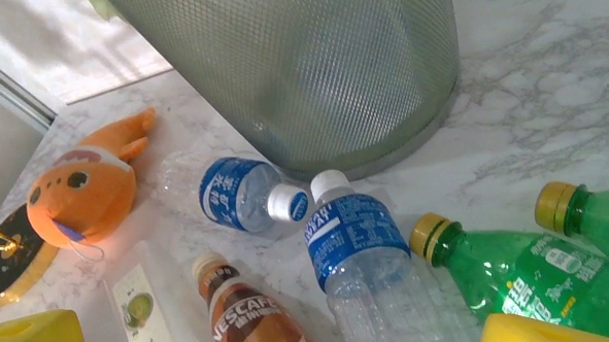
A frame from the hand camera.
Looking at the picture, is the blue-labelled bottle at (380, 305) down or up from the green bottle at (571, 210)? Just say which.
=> down
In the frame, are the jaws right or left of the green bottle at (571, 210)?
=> left
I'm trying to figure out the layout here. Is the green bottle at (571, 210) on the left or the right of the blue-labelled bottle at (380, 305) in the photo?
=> right
